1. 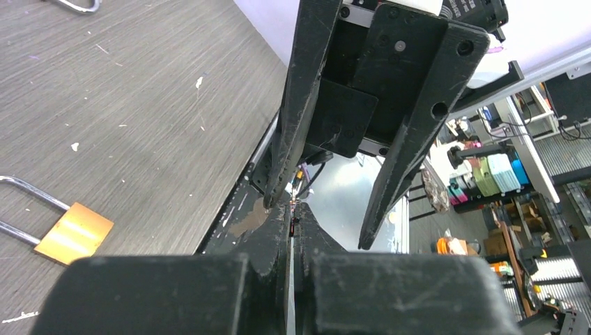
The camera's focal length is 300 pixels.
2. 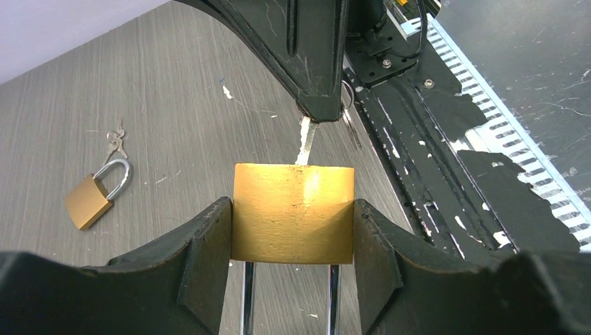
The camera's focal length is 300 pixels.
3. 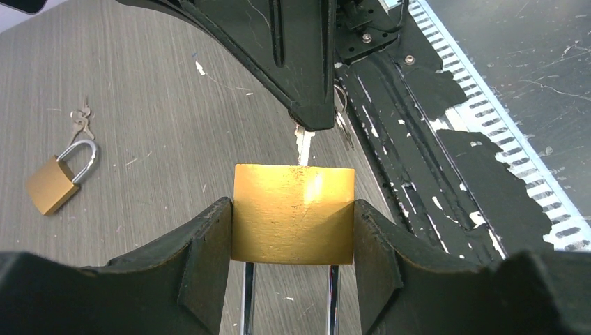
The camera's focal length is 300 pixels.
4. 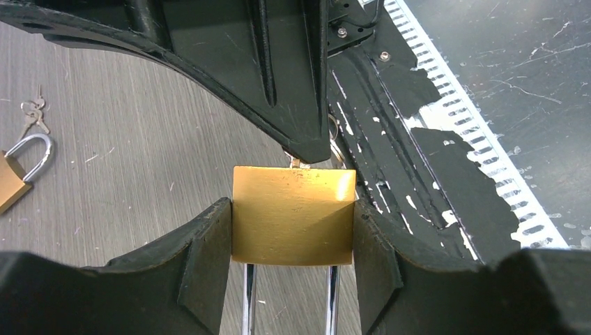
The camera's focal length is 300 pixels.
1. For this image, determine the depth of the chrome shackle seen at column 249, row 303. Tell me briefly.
Around 5.5 inches.
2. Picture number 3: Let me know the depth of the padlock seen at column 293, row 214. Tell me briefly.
Depth: 5.3 inches.
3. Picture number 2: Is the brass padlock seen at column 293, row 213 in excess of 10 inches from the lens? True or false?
false
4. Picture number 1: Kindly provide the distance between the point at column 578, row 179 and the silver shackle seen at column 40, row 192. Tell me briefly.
Around 207.7 inches, point to point.
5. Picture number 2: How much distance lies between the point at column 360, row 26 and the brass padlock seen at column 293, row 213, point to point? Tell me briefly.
Roughly 12.5 inches in a straight line.
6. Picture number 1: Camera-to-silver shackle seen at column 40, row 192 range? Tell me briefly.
11.8 inches from the camera.
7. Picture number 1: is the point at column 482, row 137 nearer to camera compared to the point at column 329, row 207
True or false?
false
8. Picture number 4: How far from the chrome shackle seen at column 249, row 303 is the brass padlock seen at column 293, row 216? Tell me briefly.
~1.9 inches
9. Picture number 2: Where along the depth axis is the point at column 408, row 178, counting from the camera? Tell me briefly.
Around 12.0 inches.
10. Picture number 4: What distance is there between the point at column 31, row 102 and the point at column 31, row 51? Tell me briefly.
Around 3.6 inches.
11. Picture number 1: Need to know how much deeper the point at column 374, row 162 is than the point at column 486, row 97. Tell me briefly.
19.5 inches behind.
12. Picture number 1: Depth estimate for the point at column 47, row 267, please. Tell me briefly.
Close to 11.3 inches.
